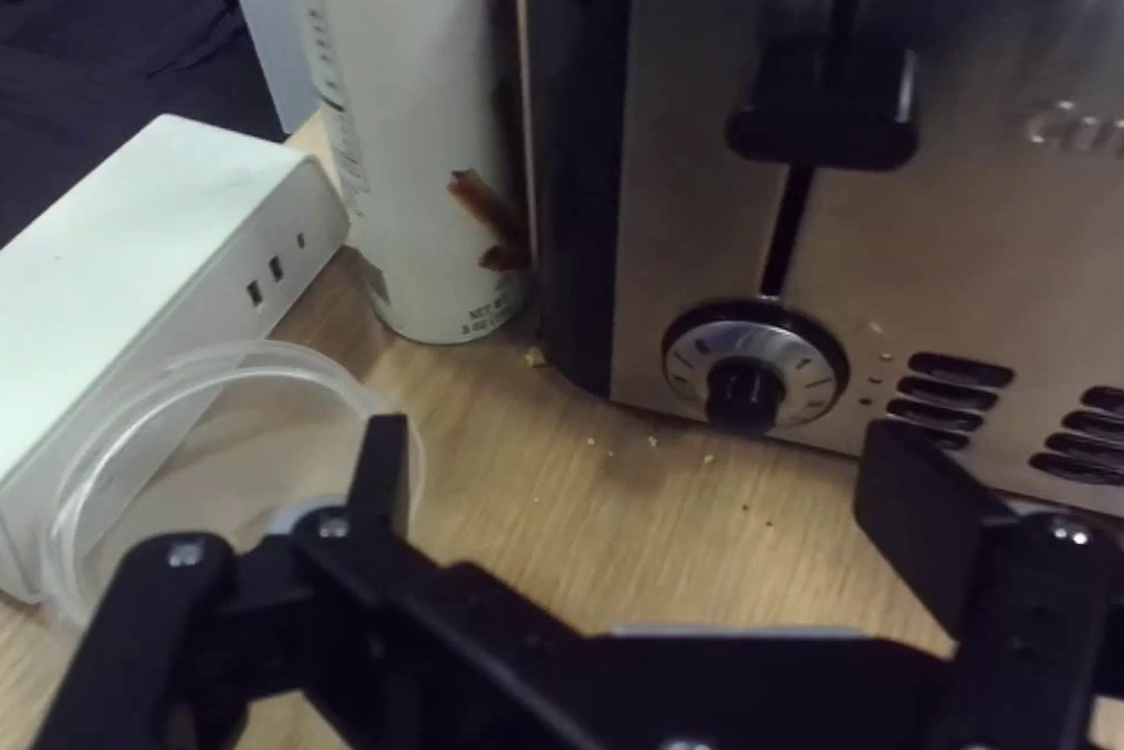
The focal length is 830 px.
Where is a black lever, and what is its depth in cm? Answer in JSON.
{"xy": [824, 109], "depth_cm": 15.5}
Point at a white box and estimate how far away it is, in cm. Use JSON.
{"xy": [76, 272], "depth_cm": 28.0}
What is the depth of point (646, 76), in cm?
18.5
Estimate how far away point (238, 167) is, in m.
0.310
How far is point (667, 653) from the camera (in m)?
0.090
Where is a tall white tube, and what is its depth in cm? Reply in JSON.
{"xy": [428, 103], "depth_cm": 23.7}
